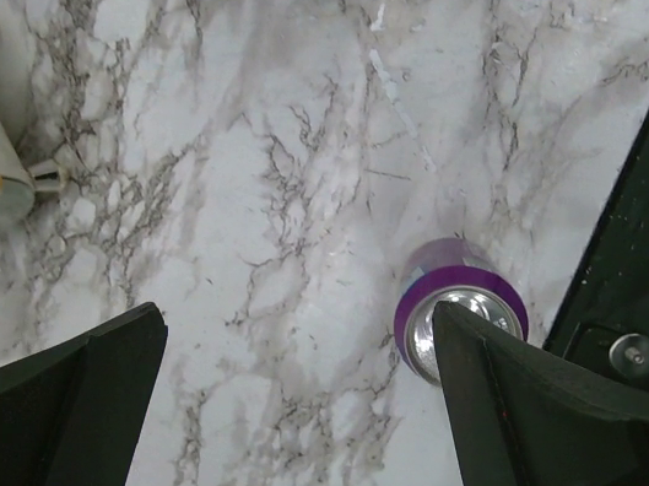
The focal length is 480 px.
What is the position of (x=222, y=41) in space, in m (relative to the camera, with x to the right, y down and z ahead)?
(-0.071, -0.141, 0.338)

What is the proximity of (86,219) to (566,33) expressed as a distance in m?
0.366

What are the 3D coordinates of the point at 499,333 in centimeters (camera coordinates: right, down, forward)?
(4.2, 2.1, 11.3)

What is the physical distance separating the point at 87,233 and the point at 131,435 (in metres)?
0.301

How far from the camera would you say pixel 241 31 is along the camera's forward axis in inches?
13.16

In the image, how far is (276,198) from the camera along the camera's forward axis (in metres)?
0.348

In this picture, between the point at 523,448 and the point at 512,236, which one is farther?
the point at 512,236

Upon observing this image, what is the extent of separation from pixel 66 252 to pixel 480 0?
358 millimetres

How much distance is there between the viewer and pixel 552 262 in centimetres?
31.9

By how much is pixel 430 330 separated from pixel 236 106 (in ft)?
0.702

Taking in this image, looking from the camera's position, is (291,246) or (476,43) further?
(291,246)

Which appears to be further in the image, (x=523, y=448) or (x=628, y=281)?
(x=628, y=281)

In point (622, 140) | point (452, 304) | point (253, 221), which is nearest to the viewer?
point (452, 304)

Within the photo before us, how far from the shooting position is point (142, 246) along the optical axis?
1.233 ft

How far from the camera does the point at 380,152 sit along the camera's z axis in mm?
329

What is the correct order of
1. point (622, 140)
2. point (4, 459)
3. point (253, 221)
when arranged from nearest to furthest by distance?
1. point (4, 459)
2. point (622, 140)
3. point (253, 221)

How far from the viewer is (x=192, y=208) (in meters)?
0.363

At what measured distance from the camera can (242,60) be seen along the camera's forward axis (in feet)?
1.107

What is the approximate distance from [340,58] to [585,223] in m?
0.194

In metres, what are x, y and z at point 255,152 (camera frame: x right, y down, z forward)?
(-0.049, -0.065, 0.346)

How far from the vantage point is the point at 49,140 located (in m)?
0.377

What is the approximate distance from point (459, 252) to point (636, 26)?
0.175 m

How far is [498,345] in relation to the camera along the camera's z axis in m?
0.103
